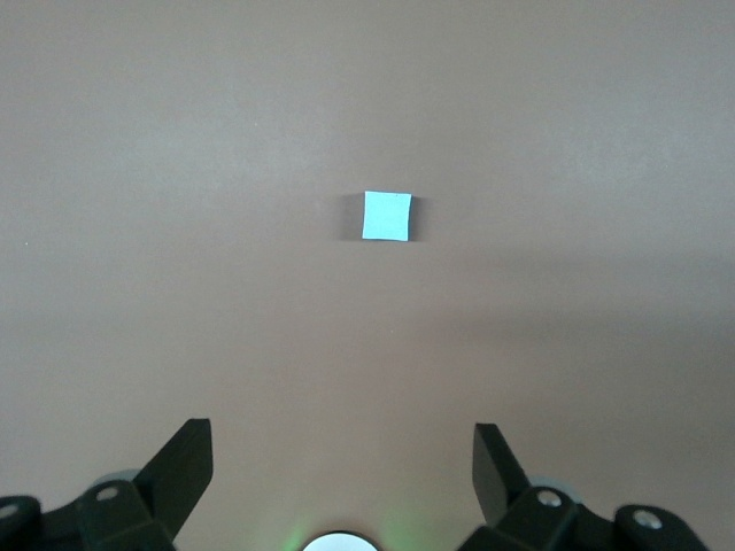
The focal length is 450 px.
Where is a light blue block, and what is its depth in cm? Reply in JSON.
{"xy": [386, 209], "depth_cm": 56.3}
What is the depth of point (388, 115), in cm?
60.4
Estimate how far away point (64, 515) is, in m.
0.104
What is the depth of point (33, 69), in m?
0.608
